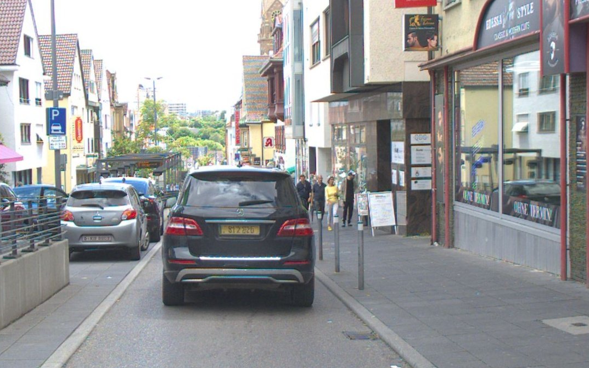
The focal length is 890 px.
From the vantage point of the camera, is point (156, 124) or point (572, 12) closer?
point (572, 12)

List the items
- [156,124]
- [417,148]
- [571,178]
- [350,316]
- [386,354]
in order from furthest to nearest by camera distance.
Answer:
[156,124] > [417,148] > [571,178] > [350,316] > [386,354]

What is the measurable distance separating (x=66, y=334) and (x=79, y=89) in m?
71.7

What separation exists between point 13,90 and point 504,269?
43.2m

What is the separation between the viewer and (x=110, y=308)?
1063 centimetres

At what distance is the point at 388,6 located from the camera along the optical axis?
866 inches

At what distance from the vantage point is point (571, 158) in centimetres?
1214

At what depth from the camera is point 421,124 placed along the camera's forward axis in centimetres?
2225

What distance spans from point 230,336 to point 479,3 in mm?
9127

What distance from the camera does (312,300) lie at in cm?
1084

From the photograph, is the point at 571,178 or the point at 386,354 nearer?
the point at 386,354

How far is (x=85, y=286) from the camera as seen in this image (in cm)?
1286

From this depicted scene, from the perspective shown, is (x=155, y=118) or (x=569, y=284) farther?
(x=155, y=118)

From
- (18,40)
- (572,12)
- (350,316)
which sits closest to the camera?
(350,316)

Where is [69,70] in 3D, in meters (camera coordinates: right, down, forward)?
(-18.86, -9.10, 73.24)

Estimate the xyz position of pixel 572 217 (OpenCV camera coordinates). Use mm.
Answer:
(3714, 426, 12190)

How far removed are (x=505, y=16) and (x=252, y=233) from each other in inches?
222

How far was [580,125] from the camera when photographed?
11.9 meters

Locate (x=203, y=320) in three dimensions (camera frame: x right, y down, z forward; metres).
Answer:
(-1.03, 1.47, 9.98)

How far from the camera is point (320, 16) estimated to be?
31374 millimetres

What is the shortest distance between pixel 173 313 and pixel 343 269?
5.61 metres

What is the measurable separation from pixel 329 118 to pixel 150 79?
854 inches

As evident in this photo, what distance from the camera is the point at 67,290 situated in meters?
12.5
